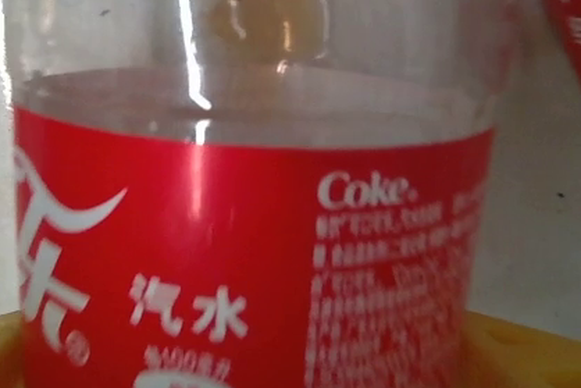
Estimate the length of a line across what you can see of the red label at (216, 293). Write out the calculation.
True size ≈ 5.5 cm
Edges: (23, 283), (462, 306)
Size in the image = √((462 − 23)² + (306 − 283)²) = 440 px
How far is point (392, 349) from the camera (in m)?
0.06
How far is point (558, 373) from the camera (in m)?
0.07
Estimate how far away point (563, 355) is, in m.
0.07
